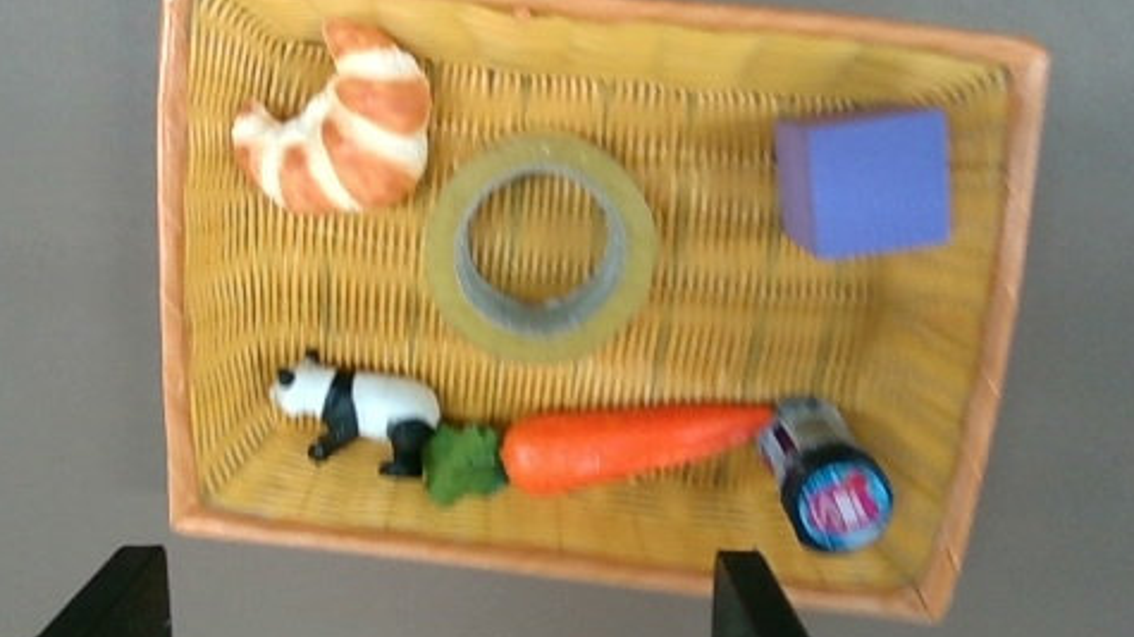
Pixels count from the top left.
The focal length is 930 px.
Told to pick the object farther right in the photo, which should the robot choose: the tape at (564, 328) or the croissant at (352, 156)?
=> The tape
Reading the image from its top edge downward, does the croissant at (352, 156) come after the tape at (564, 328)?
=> No
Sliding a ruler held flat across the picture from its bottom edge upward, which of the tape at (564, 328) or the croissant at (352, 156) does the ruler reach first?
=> The tape
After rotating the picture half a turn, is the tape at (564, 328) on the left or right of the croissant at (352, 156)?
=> Left
